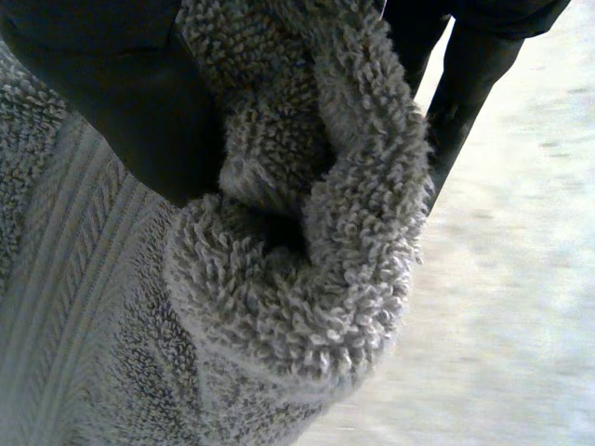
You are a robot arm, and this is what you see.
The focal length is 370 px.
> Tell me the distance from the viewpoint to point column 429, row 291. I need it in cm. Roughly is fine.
54 cm
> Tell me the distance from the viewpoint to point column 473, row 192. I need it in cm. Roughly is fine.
59 cm
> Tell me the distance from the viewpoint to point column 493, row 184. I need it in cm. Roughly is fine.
59 cm
